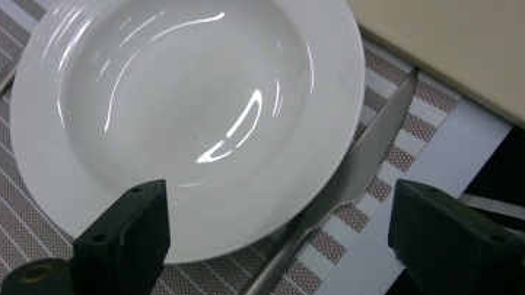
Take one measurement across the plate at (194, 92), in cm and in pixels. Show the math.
True size: about 20.5 cm
Edge pixels: (12, 131), (353, 131)
Size in the image = 353 - 12 = 341 px
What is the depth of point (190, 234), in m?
0.167
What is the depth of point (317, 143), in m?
0.173
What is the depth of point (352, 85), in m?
0.172
